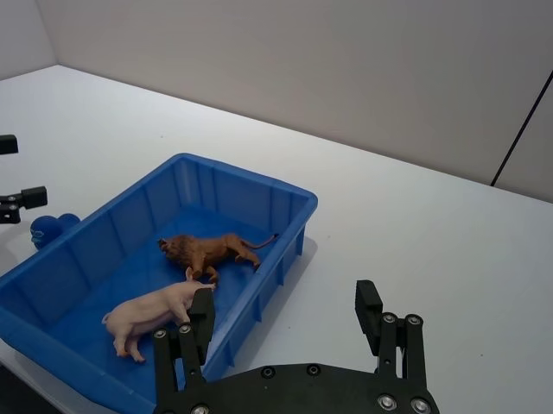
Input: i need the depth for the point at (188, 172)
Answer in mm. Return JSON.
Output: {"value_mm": 403}
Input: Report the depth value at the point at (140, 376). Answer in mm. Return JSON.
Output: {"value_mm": 272}
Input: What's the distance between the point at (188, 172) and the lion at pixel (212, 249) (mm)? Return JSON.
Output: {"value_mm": 111}
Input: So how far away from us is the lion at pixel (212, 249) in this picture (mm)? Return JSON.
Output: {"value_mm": 341}
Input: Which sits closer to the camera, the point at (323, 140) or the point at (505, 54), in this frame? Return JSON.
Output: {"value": "point at (505, 54)"}
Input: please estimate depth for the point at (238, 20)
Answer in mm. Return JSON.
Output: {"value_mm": 546}
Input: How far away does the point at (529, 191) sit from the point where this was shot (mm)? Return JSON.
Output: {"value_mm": 477}
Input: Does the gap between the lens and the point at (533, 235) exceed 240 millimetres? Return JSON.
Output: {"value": true}
